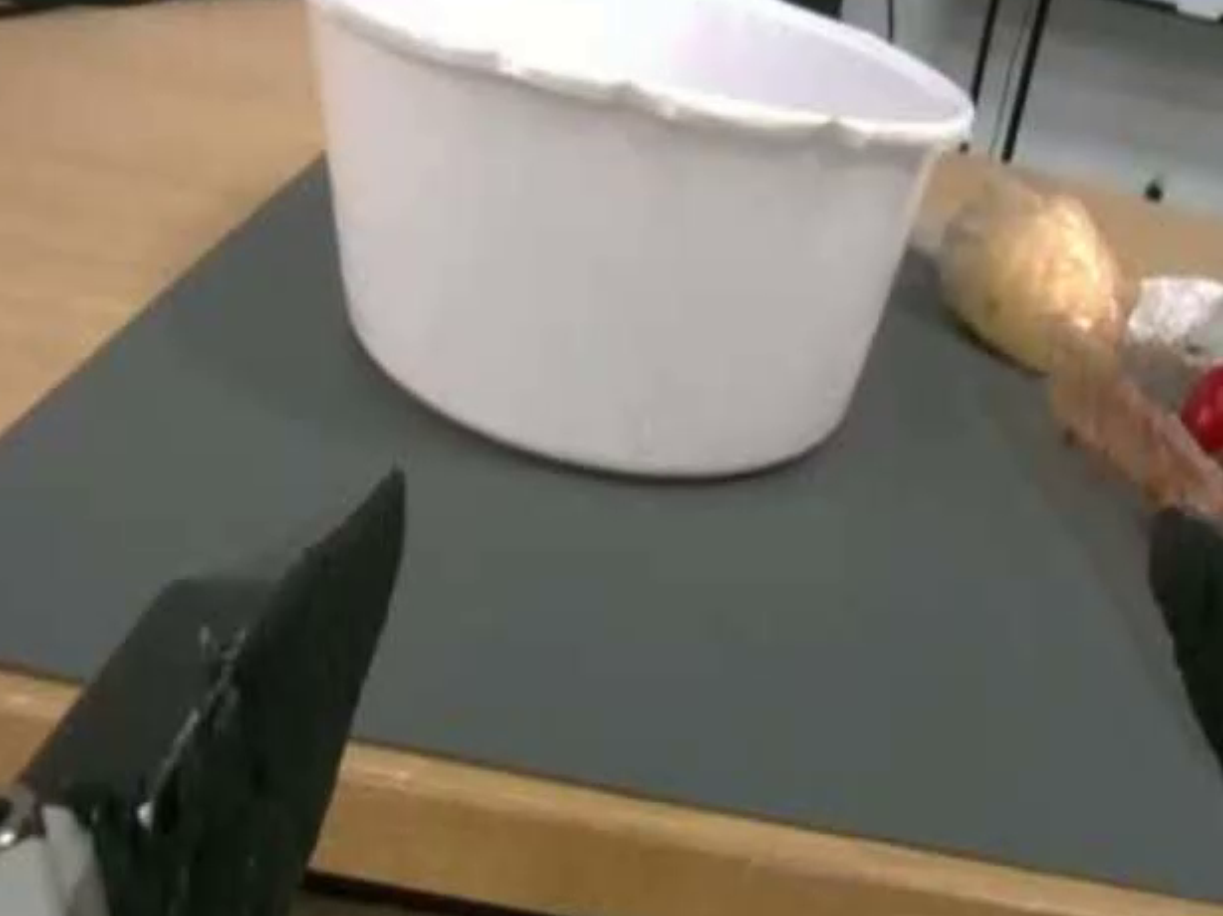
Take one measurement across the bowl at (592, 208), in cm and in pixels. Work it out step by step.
Real size ≈ 18.1 cm
Opposite edges: (326, 136), (891, 290)
Size in the image = √((891 - 326)² + (290 - 136)²) = 586 px
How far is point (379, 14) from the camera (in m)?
0.253
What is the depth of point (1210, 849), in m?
0.235
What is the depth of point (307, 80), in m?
0.579
